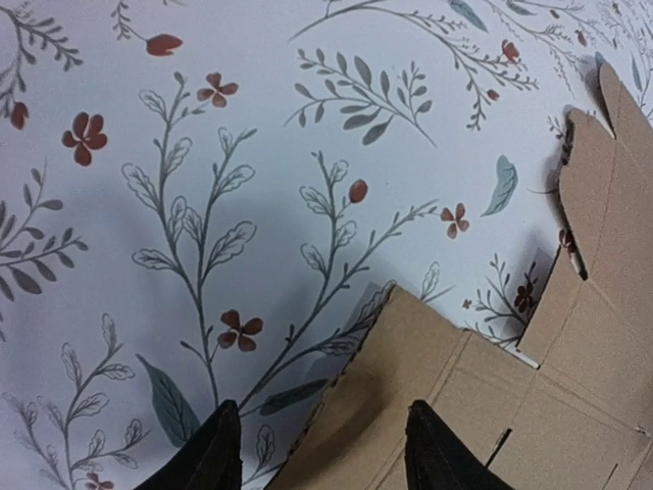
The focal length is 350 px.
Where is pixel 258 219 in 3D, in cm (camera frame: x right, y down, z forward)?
(-1.9, -0.6, 10.3)

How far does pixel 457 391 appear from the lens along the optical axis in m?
0.119

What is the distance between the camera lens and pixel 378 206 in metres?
0.112

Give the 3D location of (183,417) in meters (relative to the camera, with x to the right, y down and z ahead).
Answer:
(-0.046, 0.058, 0.098)

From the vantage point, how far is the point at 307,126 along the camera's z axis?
10.6 cm

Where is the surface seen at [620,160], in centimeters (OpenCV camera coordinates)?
(17.6, -4.6, 15.0)

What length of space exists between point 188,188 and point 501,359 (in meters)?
0.134

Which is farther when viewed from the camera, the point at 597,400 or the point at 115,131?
the point at 597,400

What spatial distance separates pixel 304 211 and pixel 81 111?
0.268 ft

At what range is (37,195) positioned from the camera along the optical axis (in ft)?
0.281

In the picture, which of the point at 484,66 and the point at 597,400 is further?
the point at 597,400

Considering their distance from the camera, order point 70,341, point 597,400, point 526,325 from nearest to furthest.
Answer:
point 70,341 < point 526,325 < point 597,400

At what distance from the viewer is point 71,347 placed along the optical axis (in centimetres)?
8.9

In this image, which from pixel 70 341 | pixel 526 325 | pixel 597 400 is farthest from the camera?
pixel 597 400

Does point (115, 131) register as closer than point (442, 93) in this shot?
Yes

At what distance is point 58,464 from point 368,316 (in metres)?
0.132

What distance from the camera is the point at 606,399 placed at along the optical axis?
150 mm

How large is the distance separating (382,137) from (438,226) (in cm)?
3.7

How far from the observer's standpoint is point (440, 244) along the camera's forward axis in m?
0.118

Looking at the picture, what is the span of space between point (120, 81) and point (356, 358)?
11.9 cm

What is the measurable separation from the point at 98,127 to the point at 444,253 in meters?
0.125

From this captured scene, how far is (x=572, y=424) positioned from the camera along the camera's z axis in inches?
5.58

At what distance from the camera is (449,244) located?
119mm
